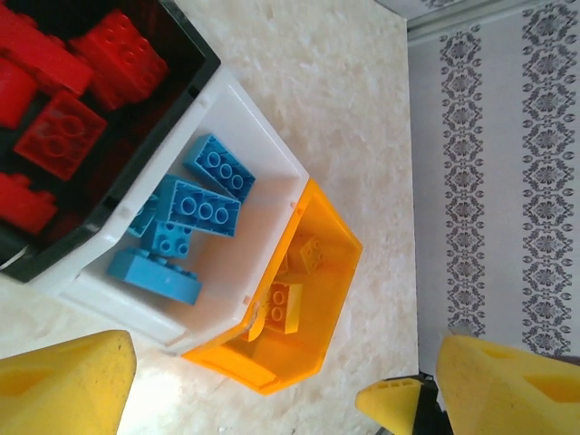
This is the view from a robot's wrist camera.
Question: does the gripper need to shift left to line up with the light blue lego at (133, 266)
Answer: Yes.

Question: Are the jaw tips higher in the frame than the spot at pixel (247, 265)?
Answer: No.

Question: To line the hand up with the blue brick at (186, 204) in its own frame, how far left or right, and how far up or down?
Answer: Left 0.077 m, down 0.036 m.

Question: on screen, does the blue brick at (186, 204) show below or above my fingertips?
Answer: Above.

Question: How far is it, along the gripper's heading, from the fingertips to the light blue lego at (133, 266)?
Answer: 0.137 m.

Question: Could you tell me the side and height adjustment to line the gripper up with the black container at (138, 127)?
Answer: Left 0.094 m, up 0.027 m.

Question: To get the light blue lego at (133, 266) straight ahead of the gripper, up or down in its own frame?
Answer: Down.

